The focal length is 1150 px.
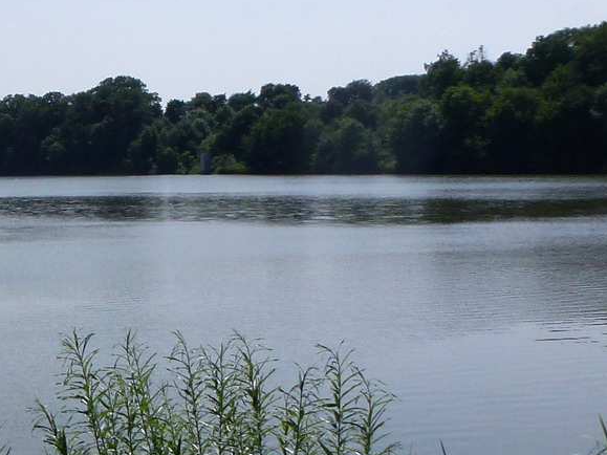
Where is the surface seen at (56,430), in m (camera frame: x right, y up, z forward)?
(-1.48, -1.21, 6.87)

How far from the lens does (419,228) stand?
41.0 m

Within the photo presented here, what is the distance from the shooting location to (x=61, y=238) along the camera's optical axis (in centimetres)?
3952

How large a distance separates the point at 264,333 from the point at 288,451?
414 inches

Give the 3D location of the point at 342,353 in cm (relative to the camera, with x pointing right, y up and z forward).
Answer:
(51, -170, 1580)

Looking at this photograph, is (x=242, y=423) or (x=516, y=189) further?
(x=516, y=189)

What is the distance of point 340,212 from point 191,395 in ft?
152

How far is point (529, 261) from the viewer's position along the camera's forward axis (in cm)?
2815

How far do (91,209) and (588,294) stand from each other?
4310 centimetres

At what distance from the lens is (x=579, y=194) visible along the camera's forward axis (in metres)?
64.5

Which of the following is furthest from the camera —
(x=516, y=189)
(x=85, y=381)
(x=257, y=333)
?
(x=516, y=189)

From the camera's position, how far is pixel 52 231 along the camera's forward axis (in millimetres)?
43463

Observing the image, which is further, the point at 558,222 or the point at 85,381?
the point at 558,222

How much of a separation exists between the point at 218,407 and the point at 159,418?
1.39ft

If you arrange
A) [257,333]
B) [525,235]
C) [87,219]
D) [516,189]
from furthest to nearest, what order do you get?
[516,189] → [87,219] → [525,235] → [257,333]

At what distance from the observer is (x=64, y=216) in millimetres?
54366

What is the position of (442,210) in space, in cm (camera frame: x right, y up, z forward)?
(624, 81, 5236)

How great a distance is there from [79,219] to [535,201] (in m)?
22.2

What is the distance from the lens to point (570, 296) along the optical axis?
21.6 metres

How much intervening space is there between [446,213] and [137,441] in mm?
43416

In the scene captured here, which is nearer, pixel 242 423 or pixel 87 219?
pixel 242 423

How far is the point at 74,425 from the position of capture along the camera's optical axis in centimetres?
1026

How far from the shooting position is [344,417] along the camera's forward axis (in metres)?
7.26
